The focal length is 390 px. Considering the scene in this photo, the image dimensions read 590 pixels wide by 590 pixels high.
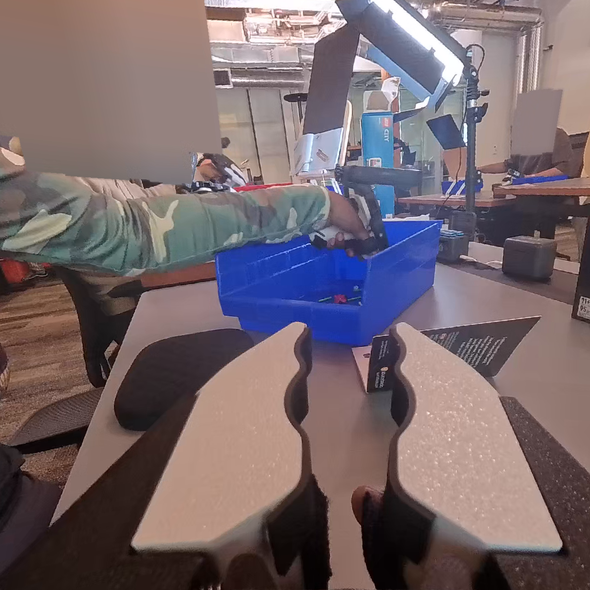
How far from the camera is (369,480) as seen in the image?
23.3cm

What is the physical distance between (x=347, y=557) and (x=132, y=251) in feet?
1.41

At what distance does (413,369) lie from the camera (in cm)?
9.8

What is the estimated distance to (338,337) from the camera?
445 mm

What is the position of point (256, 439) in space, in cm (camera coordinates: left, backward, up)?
(0.8, -8.1, -3.1)

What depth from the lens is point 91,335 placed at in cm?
121.1

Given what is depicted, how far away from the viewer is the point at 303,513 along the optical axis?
6.8cm

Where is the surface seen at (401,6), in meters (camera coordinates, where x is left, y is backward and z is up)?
(-0.247, -0.937, 0.617)

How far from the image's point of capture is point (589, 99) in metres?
4.51

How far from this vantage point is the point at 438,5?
4.80 meters

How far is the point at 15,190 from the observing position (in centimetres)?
43.4

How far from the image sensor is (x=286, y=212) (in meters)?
0.55

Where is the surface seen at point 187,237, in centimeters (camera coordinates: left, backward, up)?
(12.2, -51.6, 6.2)
